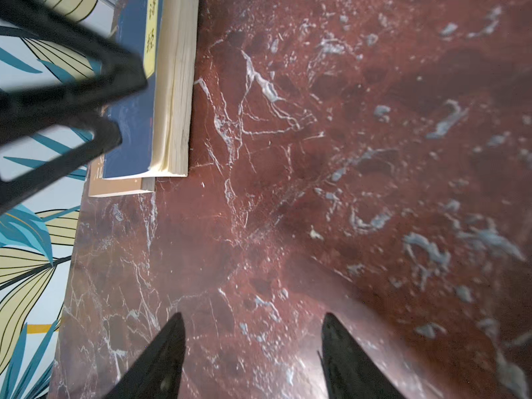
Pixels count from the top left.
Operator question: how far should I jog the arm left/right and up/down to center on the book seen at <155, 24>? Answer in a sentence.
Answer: Aligning the claw with the book seen at <155, 24> in the end effector's frame takes 8 centimeters to the left and 13 centimeters up.
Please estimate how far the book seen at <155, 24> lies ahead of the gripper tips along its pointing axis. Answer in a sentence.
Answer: Measured along the approach axis, the fingertips are short of the book seen at <155, 24> by 17 centimeters.
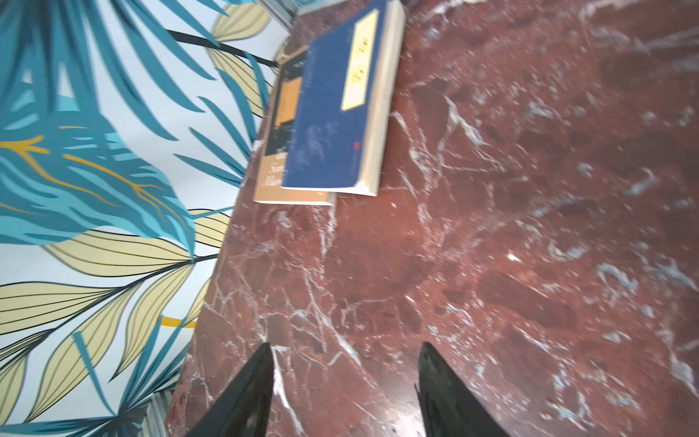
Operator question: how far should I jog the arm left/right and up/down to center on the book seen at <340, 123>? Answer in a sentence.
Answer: Aligning the claw with the book seen at <340, 123> in the end effector's frame takes 0 centimeters to the left and 5 centimeters up.
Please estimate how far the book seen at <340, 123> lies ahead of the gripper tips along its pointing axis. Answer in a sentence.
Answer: Measured along the approach axis, the fingertips are short of the book seen at <340, 123> by 21 centimeters.
